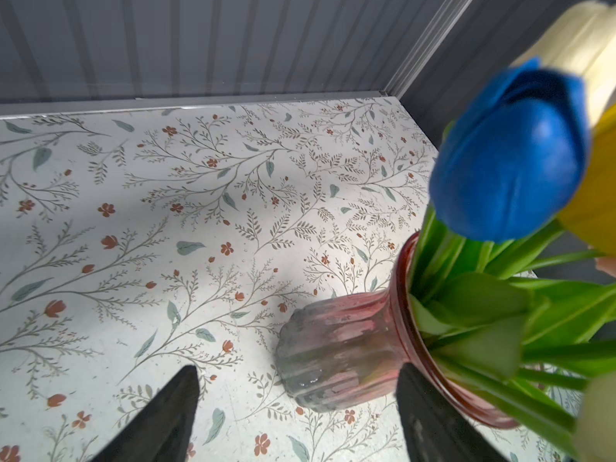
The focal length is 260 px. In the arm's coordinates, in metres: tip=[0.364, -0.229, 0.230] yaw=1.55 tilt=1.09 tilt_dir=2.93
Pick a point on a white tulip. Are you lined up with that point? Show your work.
White tulip: at (592, 41)
Going straight down, the gripper lands at: (223, 400)
Offset right in the image ≈ 0.058 m
Offset up in the image ≈ 0.076 m
Image right, in the arm's axes = (cos(yaw), sin(yaw)) = (cos(1.55), sin(1.55)) = (0.021, 1.000)
Image up, in the arm's axes = (-sin(yaw), cos(yaw)) = (-1.000, 0.021)
Move = offset right × image right + offset up × image up = 0.058 × (0.021, 1.000) + 0.076 × (-1.000, 0.021) = (-0.075, 0.060) m
Target = tip + move = (0.364, -0.229) + (-0.075, 0.060) = (0.289, -0.169) m
Distance to move = √((-0.075)² + 0.060²) = 0.096 m
Lined up (within 0.02 m)? 0.096 ≥ 0.02, so no
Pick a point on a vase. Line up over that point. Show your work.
Vase: at (349, 340)
Going straight down, the gripper lands at: (223, 400)
Offset right in the image ≈ 0.071 m
Offset up in the image ≈ 0.032 m
Image right, in the arm's axes = (cos(yaw), sin(yaw)) = (cos(1.55), sin(1.55)) = (0.021, 1.000)
Image up, in the arm's axes = (-sin(yaw), cos(yaw)) = (-1.000, 0.021)
Move = offset right × image right + offset up × image up = 0.071 × (0.021, 1.000) + 0.032 × (-1.000, 0.021) = (-0.031, 0.072) m
Target = tip + move = (0.364, -0.229) + (-0.031, 0.072) = (0.333, -0.157) m
Distance to move = √((-0.031)² + 0.072²) = 0.078 m
Lined up before the move (within 0.02 m)? 0.078 ≥ 0.02, so no
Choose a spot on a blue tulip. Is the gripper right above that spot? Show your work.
Blue tulip: at (512, 163)
Going straight down, the gripper lands at: (223, 400)
Offset right in the image ≈ 0.023 m
Offset up in the image ≈ 0.033 m
Image right, in the arm's axes = (cos(yaw), sin(yaw)) = (cos(1.55), sin(1.55)) = (0.021, 1.000)
Image up, in the arm's axes = (-sin(yaw), cos(yaw)) = (-1.000, 0.021)
Move = offset right × image right + offset up × image up = 0.023 × (0.021, 1.000) + 0.033 × (-1.000, 0.021) = (-0.033, 0.024) m
Target = tip + move = (0.364, -0.229) + (-0.033, 0.024) = (0.331, -0.205) m
Distance to move = √((-0.033)² + 0.024²) = 0.041 m
Lined up (within 0.02 m)? 0.041 ≥ 0.02, so no
